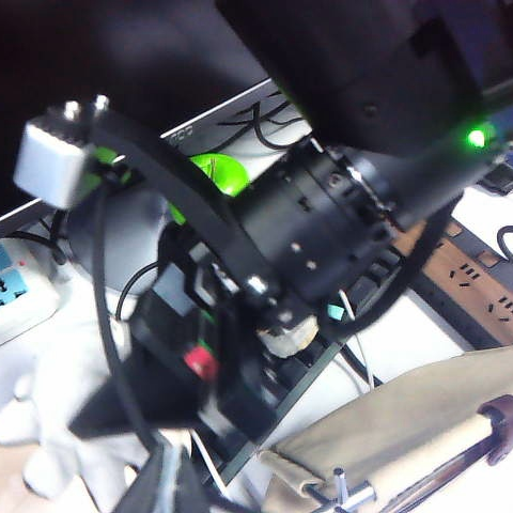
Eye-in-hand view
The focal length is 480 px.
Q: Suppose you drive the end effector forward by 70 cm. Would you still come up short of the power strip at (469, 283)? Yes or no?
A: No
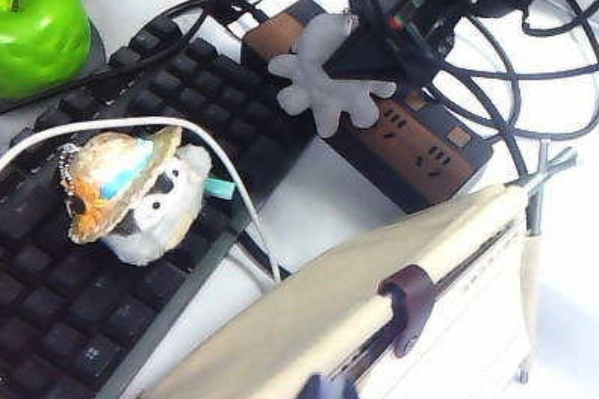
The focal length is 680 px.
Q: Suppose you drive the end effector forward by 8.2 cm. Would you still come up short of the black keyboard at (62, 321)? Yes or no?
A: Yes
